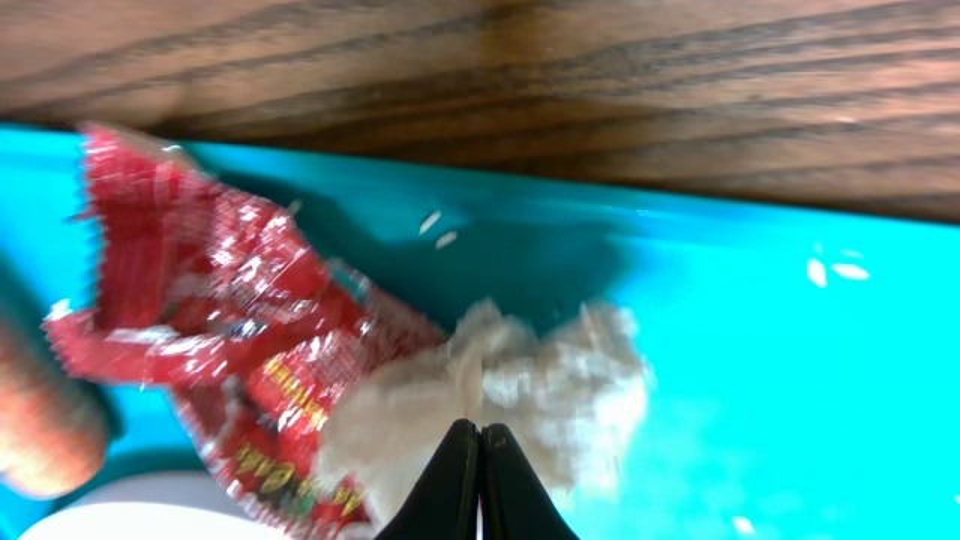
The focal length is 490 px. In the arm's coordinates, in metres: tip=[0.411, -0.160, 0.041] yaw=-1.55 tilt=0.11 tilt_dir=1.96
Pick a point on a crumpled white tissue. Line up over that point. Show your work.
Crumpled white tissue: at (525, 392)
Where the gripper would land: (484, 391)
Offset right in the image ≈ 0.009 m
Offset up in the image ≈ 0.001 m
Image right, in the arm's axes = (cos(yaw), sin(yaw)) = (cos(-1.55), sin(-1.55)) = (0.021, -1.000)
Image up, in the arm's axes = (-sin(yaw), cos(yaw)) = (1.000, 0.021)
Move = offset right · image right + offset up · image up = 0.009 · (0.021, -1.000) + 0.001 · (1.000, 0.021) = (0.001, -0.009) m
Target = tip + move = (0.411, -0.160) + (0.001, -0.009) = (0.412, -0.169) m
Length of the move = √(0.001² + (-0.009)²) = 0.009 m
Already lined up (within 0.02 m)? 0.009 < 0.02, so yes
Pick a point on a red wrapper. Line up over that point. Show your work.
Red wrapper: at (227, 330)
Where the gripper would land: (484, 391)
Offset right in the image ≈ -0.064 m
Offset up in the image ≈ 0.005 m
Image right, in the arm's axes = (cos(yaw), sin(yaw)) = (cos(-1.55), sin(-1.55)) = (0.021, -1.000)
Image up, in the arm's axes = (-sin(yaw), cos(yaw)) = (1.000, 0.021)
Move = offset right · image right + offset up · image up = -0.064 · (0.021, -1.000) + 0.005 · (1.000, 0.021) = (0.004, 0.064) m
Target = tip + move = (0.411, -0.160) + (0.004, 0.064) = (0.415, -0.096) m
Length of the move = √(0.004² + 0.064²) = 0.064 m
Already lined up (within 0.02 m)? 0.064 ≥ 0.02, so no
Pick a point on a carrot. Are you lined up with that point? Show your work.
Carrot: at (45, 420)
Where the gripper would land: (484, 391)
Offset right in the image ≈ -0.134 m
Offset up in the image ≈ -0.034 m
Image right, in the arm's axes = (cos(yaw), sin(yaw)) = (cos(-1.55), sin(-1.55)) = (0.021, -1.000)
Image up, in the arm's axes = (-sin(yaw), cos(yaw)) = (1.000, 0.021)
Move = offset right · image right + offset up · image up = -0.134 · (0.021, -1.000) + (-0.034) · (1.000, 0.021) = (-0.037, 0.133) m
Target = tip + move = (0.411, -0.160) + (-0.037, 0.133) = (0.374, -0.027) m
Length of the move = √((-0.037)² + 0.133²) = 0.138 m
Lined up (within 0.02 m)? 0.138 ≥ 0.02, so no
